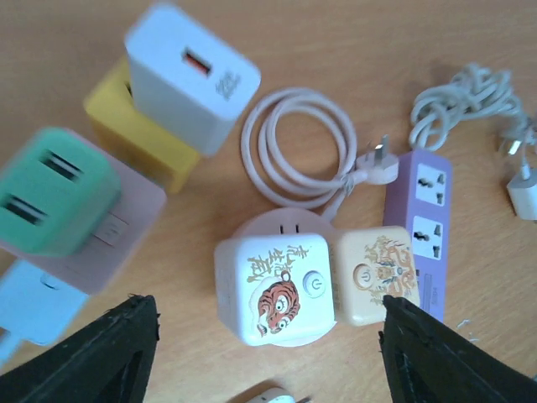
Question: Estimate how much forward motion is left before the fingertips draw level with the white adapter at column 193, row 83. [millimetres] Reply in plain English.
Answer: The gripper's remaining advance to be level with the white adapter at column 193, row 83 is 62 millimetres.

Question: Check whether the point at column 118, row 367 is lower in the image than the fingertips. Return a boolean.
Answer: True.

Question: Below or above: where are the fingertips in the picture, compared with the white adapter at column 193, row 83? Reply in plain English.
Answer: The fingertips appear below the white adapter at column 193, row 83 in the picture.

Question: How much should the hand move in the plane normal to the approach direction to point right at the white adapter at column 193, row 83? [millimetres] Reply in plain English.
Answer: In the gripper's frame, pointing the fingers straight at the white adapter at column 193, row 83 calls for a shift of 30 millimetres left and 57 millimetres up.

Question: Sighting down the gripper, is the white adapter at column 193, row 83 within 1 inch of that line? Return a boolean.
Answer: false

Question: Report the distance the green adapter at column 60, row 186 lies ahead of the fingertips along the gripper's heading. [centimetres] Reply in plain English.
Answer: Moving straight along its axis, the tool tip reaches the level of the green adapter at column 60, row 186 after 2.8 centimetres.

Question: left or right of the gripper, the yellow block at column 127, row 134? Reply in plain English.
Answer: In this image, the yellow block at column 127, row 134 sits on the gripper's left.

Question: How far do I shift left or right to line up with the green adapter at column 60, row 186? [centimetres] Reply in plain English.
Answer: The arm's lateral step to align the jaws with the green adapter at column 60, row 186 is 7.0 centimetres left.

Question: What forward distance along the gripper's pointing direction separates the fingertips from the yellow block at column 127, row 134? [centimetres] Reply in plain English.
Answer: The fingertips would draw level with the yellow block at column 127, row 134 after a forward move of 8.9 centimetres.

